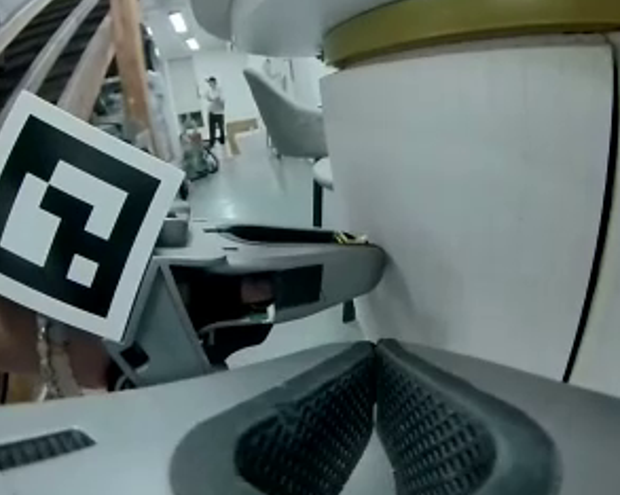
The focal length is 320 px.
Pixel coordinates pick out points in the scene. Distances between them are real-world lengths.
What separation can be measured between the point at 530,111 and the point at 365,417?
0.463 feet

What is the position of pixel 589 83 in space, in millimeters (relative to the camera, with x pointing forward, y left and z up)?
(91, -116, 65)

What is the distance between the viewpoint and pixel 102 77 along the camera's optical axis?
5.649ft

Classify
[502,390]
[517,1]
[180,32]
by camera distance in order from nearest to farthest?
[502,390], [517,1], [180,32]

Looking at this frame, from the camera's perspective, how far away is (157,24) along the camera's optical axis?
3659mm

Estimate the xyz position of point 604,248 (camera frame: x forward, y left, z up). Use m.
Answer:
(0.124, -0.148, -0.008)

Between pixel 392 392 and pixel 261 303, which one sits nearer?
pixel 392 392

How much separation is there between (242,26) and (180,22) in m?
4.865

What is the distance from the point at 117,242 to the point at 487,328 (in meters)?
0.197

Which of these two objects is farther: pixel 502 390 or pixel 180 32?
pixel 180 32

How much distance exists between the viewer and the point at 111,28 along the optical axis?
1850mm

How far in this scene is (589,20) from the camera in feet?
0.273

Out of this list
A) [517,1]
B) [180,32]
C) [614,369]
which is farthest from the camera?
[180,32]

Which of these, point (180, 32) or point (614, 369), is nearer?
point (614, 369)

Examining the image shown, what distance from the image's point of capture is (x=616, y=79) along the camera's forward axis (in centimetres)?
8.6

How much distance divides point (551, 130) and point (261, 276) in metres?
0.149

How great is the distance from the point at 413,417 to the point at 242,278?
9.1 centimetres

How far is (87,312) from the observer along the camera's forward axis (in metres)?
0.107

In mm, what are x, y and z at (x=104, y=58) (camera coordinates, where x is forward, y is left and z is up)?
(1767, 1415, 1158)

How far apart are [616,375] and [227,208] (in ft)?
8.074

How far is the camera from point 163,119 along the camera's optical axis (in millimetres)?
2732

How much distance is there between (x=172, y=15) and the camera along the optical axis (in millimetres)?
3623

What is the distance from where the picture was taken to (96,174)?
0.099m
